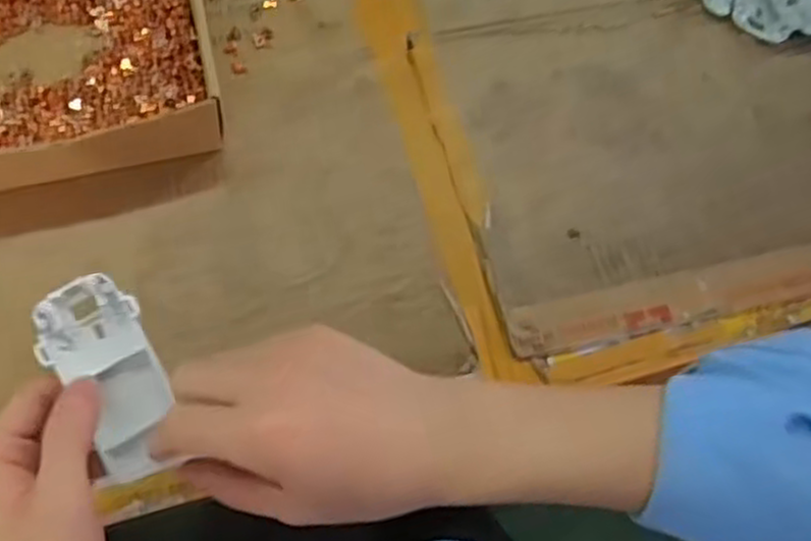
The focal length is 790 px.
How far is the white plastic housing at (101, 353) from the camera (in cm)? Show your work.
Opposite edges: (67, 283), (147, 476)
Actual size: about 9.9 cm
Size in the image = sqrt((147 - 67)^2 + (476 - 283)^2) = 209 px
Distance from the camera = focal length * actual size / size in the image = 790 * 9.9 / 209 = 37.4 cm
